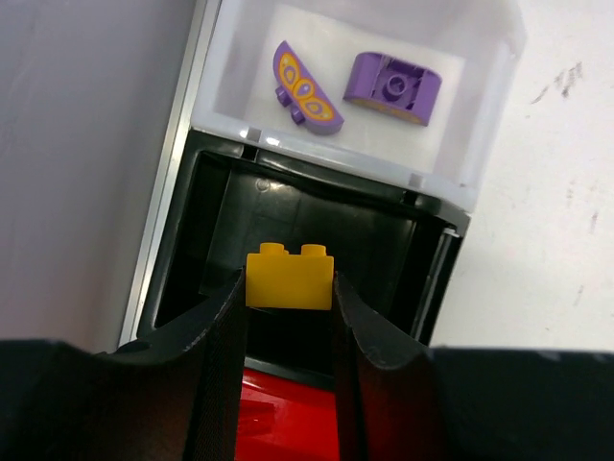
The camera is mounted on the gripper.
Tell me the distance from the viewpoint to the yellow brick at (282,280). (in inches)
5.4 inches
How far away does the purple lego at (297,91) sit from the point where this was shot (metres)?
0.237 metres
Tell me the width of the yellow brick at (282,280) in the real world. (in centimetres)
1.9 centimetres
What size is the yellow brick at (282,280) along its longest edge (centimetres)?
3.1 centimetres
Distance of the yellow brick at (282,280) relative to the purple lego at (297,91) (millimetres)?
147 millimetres
